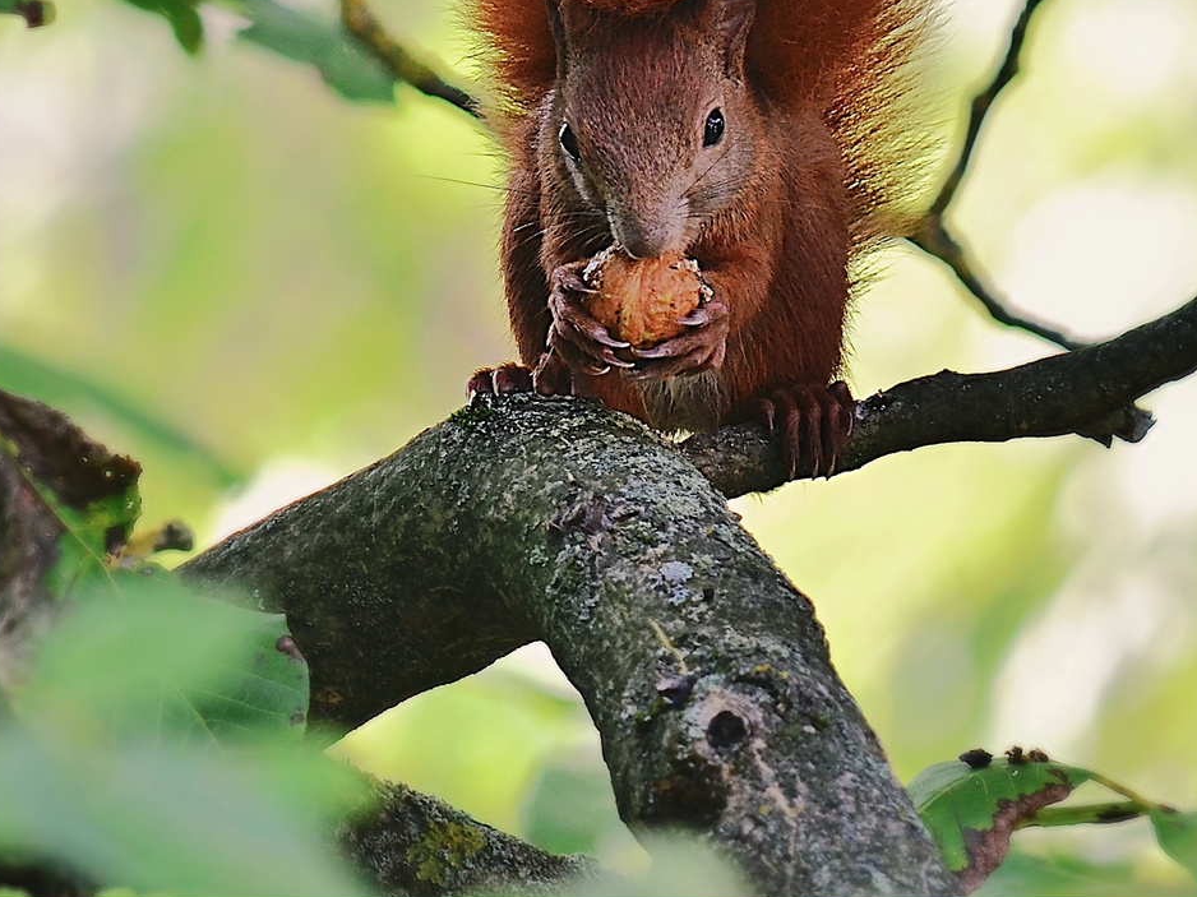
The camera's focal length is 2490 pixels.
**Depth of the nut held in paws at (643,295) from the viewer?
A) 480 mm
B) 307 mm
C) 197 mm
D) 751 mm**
D)

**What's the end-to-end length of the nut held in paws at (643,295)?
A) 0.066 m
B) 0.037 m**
B)

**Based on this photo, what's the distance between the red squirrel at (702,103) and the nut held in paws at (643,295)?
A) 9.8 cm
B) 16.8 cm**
A)

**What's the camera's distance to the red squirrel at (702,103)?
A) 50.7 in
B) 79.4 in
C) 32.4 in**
C)

